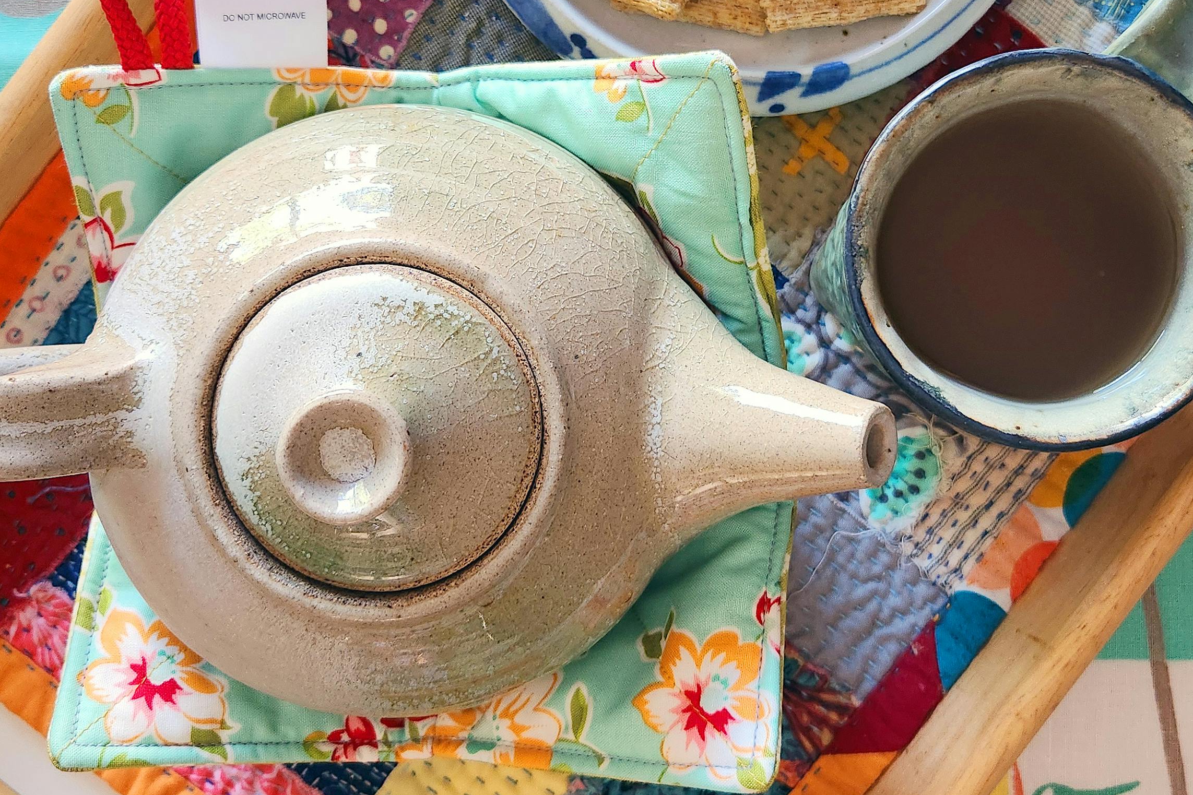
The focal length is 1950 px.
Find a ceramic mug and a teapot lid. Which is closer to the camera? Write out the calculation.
Ceramic mug: at (1168, 138), depth ≈ 50.0 cm
Teapot lid: at (377, 428), depth ≈ 38.3 cm
Depths: 38.3 < 50.0
Closer to the camera: teapot lid
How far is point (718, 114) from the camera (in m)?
0.489
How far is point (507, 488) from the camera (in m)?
0.417
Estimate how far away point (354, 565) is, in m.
0.412
